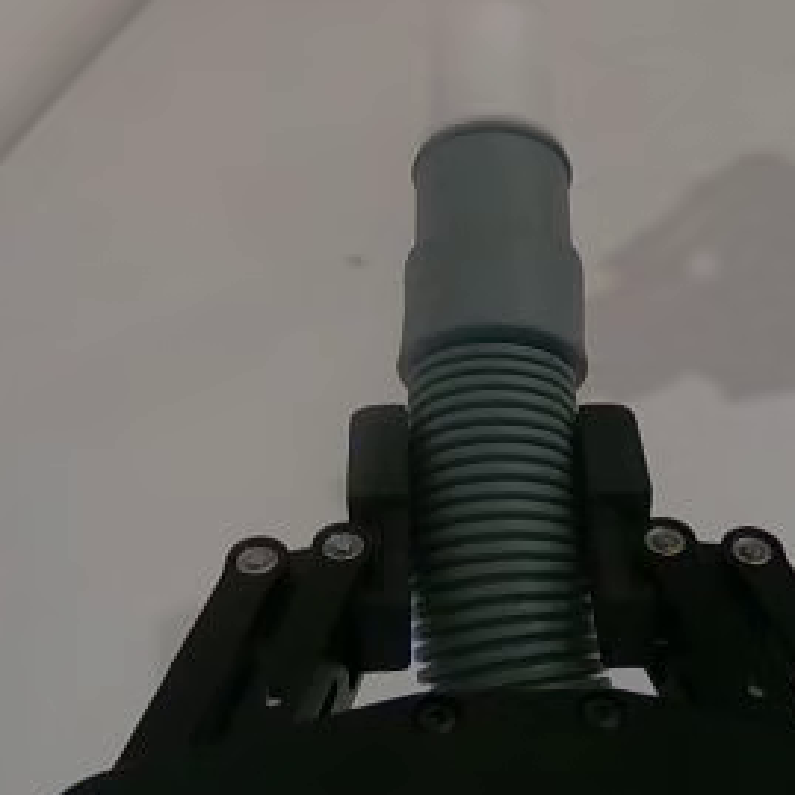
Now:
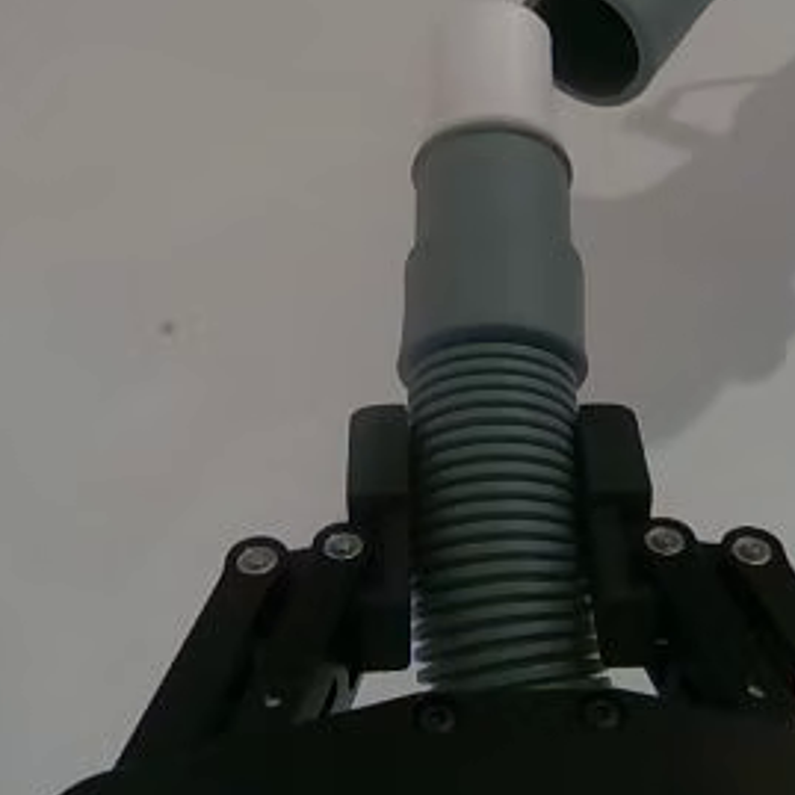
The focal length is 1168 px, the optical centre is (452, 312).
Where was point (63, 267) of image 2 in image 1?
[273, 189]
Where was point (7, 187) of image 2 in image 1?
[228, 107]
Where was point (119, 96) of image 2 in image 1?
[344, 33]
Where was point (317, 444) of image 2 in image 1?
hidden
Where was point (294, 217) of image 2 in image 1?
hidden
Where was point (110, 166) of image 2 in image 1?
[329, 99]
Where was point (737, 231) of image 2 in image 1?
out of view
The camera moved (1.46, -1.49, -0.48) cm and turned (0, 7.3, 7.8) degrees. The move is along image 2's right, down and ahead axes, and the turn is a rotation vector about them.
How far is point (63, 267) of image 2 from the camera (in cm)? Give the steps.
Match in image 1: (273, 189)
Lens distortion: small
With the camera's turn undone = (273, 189) rotated by (0, -7.3, -7.8) degrees = (102, 222)
Shift in y = 222 - 267 = -45 px
Pixels from centre = 222 - 312 = -90 px
Depth = (focal length × move down - pixels from centre × move ahead) / shift = (1168 × (-1.49) - (-90) × (-0.48)) / (-45) = (-1740.32 - 43.2) / (-45) = -1783.52 / (-45) = 39.6 cm
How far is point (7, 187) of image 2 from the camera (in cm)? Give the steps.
Match in image 1: (228, 107)
Lens distortion: small
With the camera's turn undone = (228, 107) rotated by (0, -7.3, -7.8) degrees = (42, 144)
Shift in y = 144 - 187 = -43 px
Pixels from centre = 144 - 312 = -168 px
Depth = (focal length × move down - pixels from centre × move ahead) / shift = (1168 × (-1.49) - (-168) × (-0.48)) / (-43) = (-1740.32 - 80.64) / (-43) = -1820.96 / (-43) = 42.3 cm
